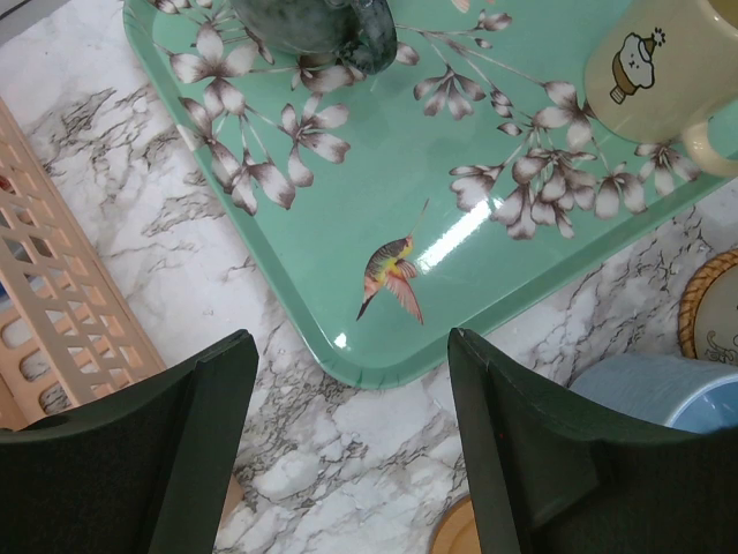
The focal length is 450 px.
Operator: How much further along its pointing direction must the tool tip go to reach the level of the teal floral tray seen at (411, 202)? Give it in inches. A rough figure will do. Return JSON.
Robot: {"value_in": 5}
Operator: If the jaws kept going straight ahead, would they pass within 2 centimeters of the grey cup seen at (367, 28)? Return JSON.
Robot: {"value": false}
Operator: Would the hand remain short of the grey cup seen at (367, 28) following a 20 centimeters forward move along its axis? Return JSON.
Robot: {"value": false}
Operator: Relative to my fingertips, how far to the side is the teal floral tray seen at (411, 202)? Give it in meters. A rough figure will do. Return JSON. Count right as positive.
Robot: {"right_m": 0.03}
